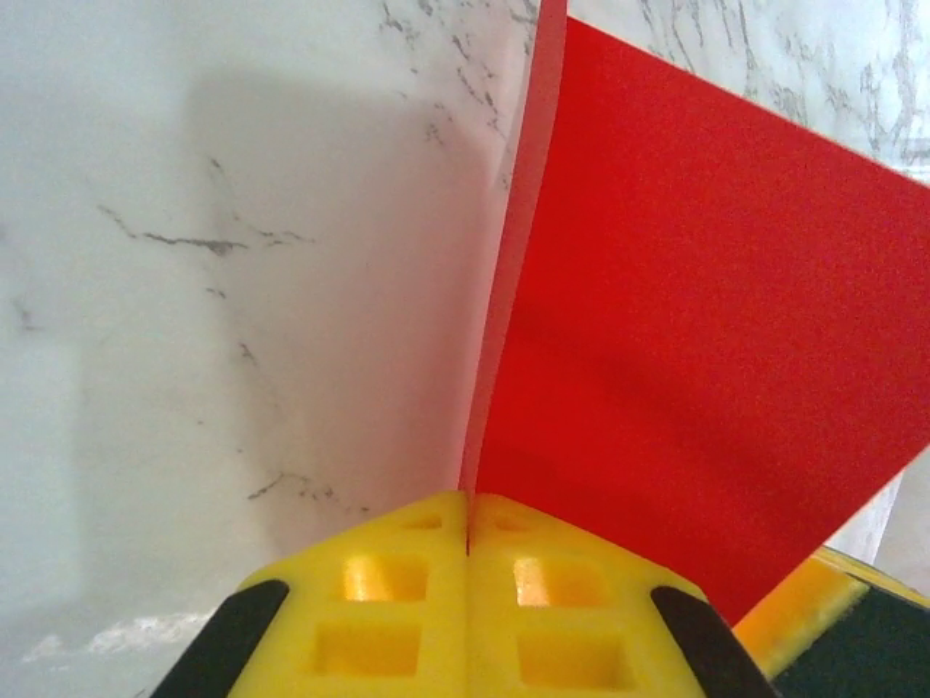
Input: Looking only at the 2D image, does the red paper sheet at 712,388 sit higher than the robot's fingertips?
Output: Yes.
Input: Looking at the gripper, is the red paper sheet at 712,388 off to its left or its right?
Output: Relative to my fingers, the red paper sheet at 712,388 is on my right.
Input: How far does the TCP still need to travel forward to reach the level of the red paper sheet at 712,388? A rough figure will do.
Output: In the pointing direction, the distance still to close between the jaws and the red paper sheet at 712,388 is 0.02 m.
